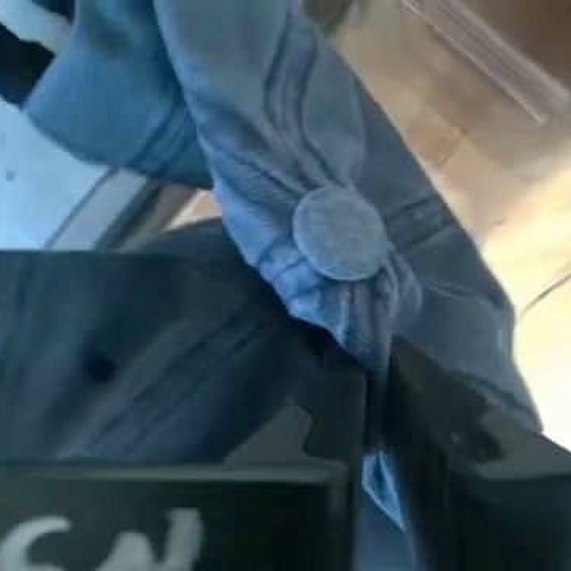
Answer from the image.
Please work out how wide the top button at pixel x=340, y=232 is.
2.2 cm
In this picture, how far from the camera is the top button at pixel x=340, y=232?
10.8 cm
